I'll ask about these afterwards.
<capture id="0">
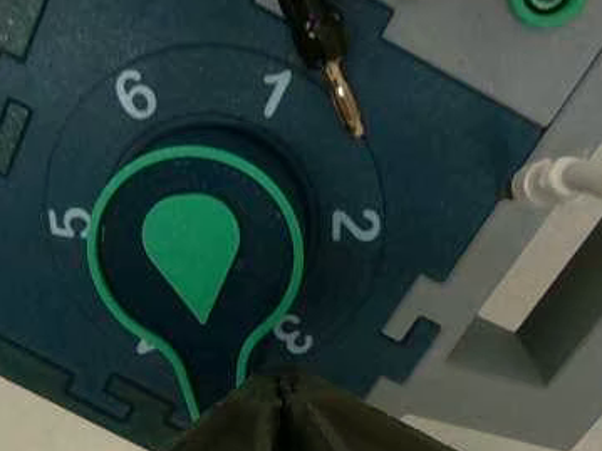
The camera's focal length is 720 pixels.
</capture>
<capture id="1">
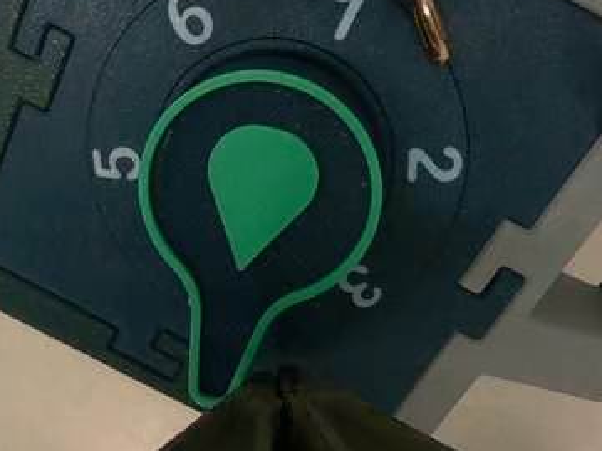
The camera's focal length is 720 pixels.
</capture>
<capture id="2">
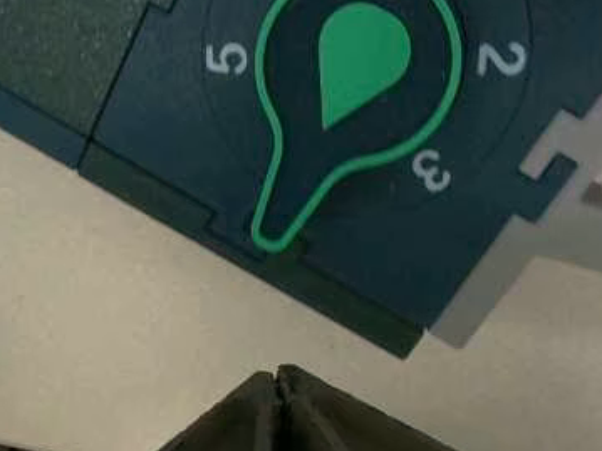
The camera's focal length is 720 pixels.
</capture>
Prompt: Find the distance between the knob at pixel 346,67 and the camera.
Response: ~5.8 inches.

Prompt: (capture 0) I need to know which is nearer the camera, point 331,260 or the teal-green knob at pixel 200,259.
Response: The teal-green knob at pixel 200,259.

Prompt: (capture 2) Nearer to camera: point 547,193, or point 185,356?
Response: Point 547,193.

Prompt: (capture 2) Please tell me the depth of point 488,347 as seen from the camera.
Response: ~11.0 inches.

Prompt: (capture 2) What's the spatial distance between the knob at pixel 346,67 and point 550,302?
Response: ~6.4 inches.

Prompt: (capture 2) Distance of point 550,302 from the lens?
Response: ~10.7 inches.

